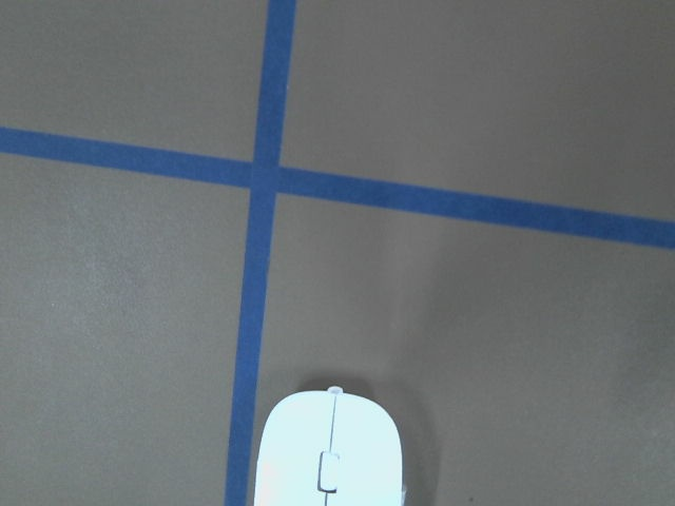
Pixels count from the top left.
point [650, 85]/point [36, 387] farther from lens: Point [36, 387]
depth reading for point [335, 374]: 20.4 cm
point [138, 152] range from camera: 19.0 cm
